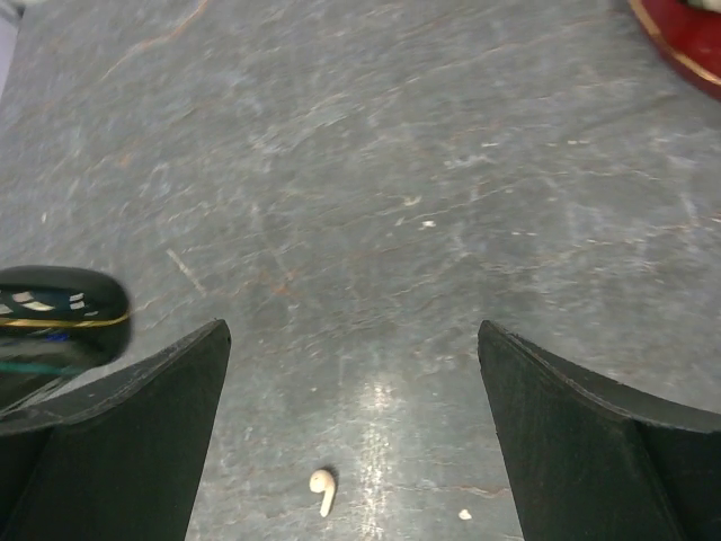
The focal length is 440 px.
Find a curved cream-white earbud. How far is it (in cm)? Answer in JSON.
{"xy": [321, 479], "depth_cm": 31.2}
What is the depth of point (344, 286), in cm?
35.2
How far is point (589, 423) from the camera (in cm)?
7.8
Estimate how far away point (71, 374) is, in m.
0.169
